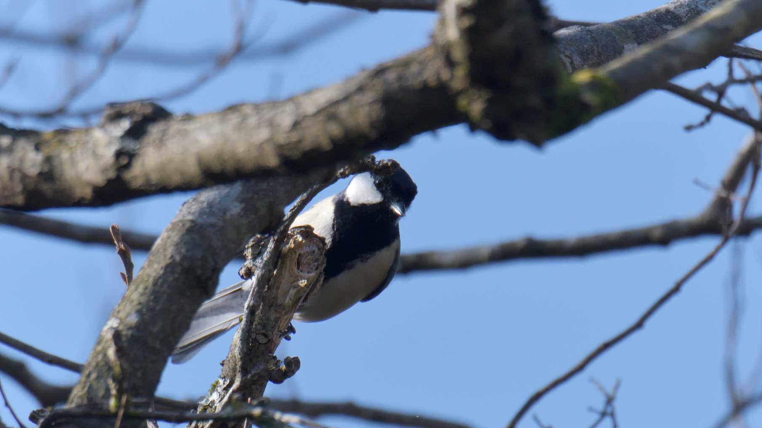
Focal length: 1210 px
* **d_depth(the spot at pixel (370, 264), the spot at pixel (186, 249)):** 0.20 meters
* **closer: the spot at pixel (359, 239) or the spot at pixel (220, 140):** the spot at pixel (220, 140)
* **Euclidean the spot at pixel (359, 239)–the spot at pixel (186, 249):** 0.21 meters
* **the black and white bird distance from lens:** 0.49 meters
* **line length the spot at pixel (220, 140) to the black and white bird at (345, 258):** 0.27 meters
